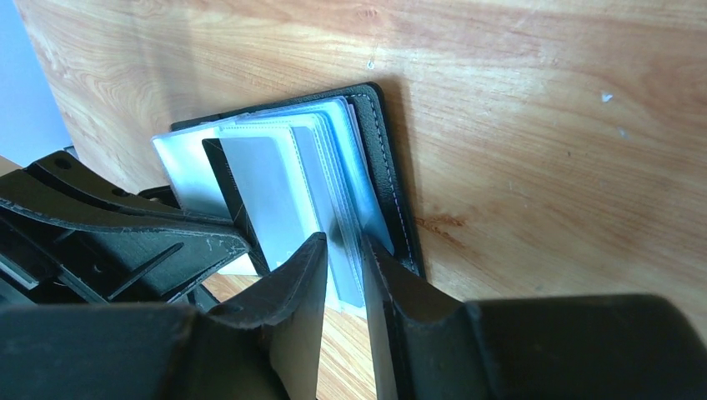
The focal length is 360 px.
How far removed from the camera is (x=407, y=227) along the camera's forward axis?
5.27 inches

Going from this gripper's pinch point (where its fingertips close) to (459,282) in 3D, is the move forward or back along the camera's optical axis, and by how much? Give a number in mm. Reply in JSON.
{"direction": "back", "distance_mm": 18}

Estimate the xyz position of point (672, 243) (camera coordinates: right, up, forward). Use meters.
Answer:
(0.076, -0.011, 0.083)

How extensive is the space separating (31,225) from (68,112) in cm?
39.1

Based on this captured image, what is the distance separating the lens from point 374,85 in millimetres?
119

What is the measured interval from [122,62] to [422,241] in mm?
273

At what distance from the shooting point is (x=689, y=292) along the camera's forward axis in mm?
85

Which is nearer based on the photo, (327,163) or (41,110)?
(327,163)

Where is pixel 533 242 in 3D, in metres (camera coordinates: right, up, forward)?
(0.055, -0.013, 0.106)

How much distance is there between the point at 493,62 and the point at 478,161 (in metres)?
0.028

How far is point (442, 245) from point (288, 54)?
9.7 cm

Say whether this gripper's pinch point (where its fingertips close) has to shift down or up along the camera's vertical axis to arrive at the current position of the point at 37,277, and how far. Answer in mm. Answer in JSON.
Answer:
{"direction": "down", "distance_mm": 20}

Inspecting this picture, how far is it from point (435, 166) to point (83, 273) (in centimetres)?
18.5

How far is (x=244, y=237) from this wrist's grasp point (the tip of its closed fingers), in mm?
69

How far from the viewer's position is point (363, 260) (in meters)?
0.144

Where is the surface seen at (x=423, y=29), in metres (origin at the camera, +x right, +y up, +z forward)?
(0.022, 0.049, 0.104)

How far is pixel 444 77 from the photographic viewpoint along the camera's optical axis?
10.5 cm

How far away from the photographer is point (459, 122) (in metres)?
0.108

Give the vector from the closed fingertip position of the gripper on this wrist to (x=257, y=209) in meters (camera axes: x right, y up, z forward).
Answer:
(-0.039, 0.012, 0.026)

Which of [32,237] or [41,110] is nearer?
[32,237]

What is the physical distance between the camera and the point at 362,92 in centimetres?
12.2

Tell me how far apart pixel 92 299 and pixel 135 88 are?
170mm

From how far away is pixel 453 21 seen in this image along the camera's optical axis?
9.7cm

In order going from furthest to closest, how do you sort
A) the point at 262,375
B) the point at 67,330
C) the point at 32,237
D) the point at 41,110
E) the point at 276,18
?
the point at 41,110, the point at 32,237, the point at 276,18, the point at 262,375, the point at 67,330

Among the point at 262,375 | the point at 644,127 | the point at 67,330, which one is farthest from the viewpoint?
the point at 644,127

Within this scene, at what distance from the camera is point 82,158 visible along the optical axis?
0.537 meters

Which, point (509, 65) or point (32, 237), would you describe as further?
point (32, 237)
